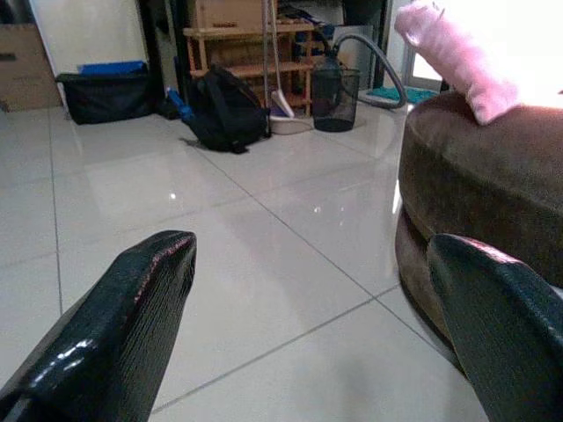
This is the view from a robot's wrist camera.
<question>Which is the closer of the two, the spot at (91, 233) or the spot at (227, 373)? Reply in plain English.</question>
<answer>The spot at (227, 373) is nearer.</answer>
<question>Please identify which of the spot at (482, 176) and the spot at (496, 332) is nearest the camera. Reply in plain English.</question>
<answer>I'd say the spot at (496, 332).</answer>
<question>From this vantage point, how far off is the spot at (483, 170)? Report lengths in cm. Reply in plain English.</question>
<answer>It's about 44.3 cm away.</answer>
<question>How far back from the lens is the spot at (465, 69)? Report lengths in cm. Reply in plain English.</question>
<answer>Around 48.7 cm.</answer>
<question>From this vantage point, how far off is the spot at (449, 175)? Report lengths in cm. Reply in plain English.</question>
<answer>I'd estimate 50.0 cm.</answer>
